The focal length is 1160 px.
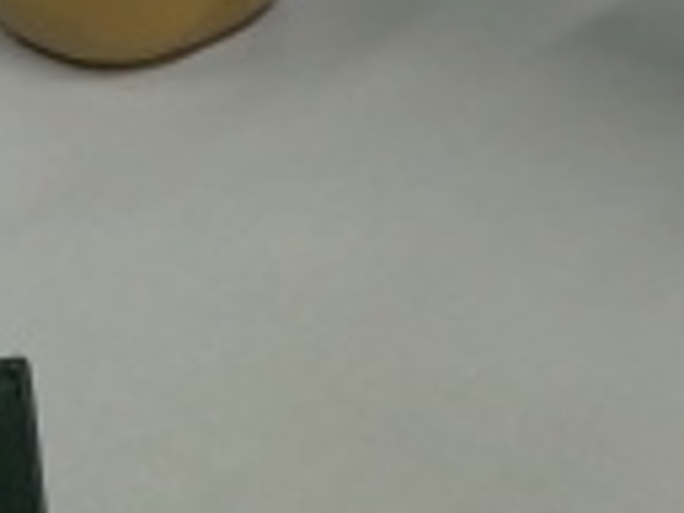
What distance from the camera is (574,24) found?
1.144 feet

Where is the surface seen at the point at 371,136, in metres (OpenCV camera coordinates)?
(0.008, -0.030, 0.296)

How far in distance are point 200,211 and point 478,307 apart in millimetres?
66

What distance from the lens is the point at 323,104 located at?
30.5cm

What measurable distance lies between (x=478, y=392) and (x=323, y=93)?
0.359ft

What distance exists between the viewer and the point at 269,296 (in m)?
0.247

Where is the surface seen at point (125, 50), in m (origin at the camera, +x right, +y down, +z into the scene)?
(-0.052, -0.050, 0.301)

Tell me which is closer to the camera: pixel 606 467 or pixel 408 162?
pixel 606 467

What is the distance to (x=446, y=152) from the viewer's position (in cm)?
29.3

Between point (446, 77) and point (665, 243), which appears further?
point (446, 77)

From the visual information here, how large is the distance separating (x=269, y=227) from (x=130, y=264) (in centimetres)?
3.2

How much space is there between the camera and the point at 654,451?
8.65 inches

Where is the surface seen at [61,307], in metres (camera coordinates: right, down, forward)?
(-0.055, 0.011, 0.241)

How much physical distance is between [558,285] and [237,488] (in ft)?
0.295

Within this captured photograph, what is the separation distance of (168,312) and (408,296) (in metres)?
0.050

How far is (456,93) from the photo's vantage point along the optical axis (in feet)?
1.029

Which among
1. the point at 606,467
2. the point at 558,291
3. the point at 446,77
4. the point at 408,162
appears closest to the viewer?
the point at 606,467

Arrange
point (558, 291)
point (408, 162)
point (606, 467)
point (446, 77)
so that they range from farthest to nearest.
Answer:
point (446, 77) > point (408, 162) > point (558, 291) > point (606, 467)

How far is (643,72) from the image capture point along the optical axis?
330 mm

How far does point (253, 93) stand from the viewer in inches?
12.02

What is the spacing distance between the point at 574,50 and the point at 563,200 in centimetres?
7.4

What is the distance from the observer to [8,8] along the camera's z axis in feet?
0.992

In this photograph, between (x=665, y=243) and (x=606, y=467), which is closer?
(x=606, y=467)
